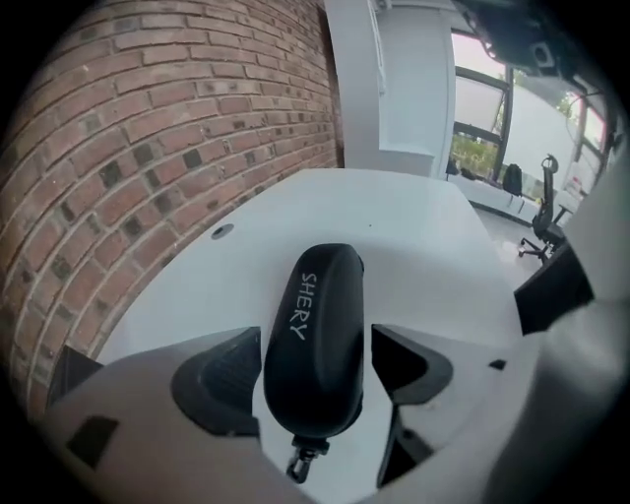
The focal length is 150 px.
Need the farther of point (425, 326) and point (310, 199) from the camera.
point (310, 199)
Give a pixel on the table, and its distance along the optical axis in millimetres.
(413, 236), 214 mm
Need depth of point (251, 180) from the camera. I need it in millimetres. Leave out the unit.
439
